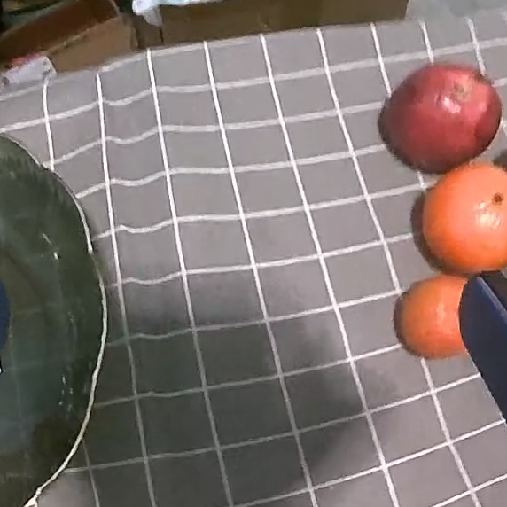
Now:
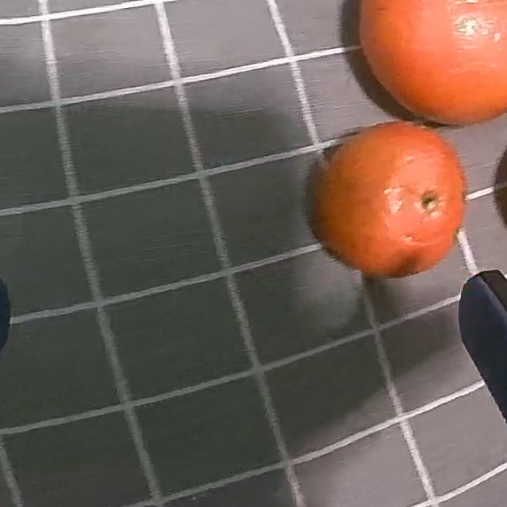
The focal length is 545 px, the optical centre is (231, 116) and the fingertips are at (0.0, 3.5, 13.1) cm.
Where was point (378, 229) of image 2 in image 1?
[433, 328]
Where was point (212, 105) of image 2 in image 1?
[339, 268]
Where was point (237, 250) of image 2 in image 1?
[356, 347]
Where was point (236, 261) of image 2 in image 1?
[355, 354]
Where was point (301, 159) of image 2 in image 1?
[390, 298]
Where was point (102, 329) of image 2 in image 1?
[283, 390]
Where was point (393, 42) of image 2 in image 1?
[440, 231]
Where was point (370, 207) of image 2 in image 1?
[429, 318]
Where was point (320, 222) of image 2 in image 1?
[401, 331]
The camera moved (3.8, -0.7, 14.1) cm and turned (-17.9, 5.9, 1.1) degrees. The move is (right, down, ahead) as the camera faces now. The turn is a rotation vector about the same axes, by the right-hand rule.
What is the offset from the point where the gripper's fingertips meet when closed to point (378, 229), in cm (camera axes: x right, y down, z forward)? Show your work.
Match in image 1: (433, 328)
Lens distortion: too large to triangulate
Estimated depth ~ 14.0 cm
Right of the camera ~ 3.9 cm
Down from the camera ~ 3.0 cm
From the fingertips = (right, down, depth) - fingertips = (3.9, 3.0, 14.0) - (0.0, 3.5, 13.1) = (3.9, -0.5, 0.9) cm
Is that point where the fingertips would close? maybe
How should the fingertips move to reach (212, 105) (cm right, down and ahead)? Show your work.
Match in image 1: (339, 268)
Lens distortion: too large to triangulate
Estimated depth ~ 18.2 cm
Right of the camera = (x - centre x) * depth / focal length = (212 - 231) * 18.2 / 545 = -0.6 cm
Down from the camera = (y - centre y) * depth / focal length = (105 - 116) * 18.2 / 545 = -0.4 cm
From the fingertips = (right, down, depth) - fingertips = (-0.6, -0.4, 18.2) - (0.0, 3.5, 13.1) = (-0.6, -3.9, 5.1) cm
Is that point where the fingertips would close? no
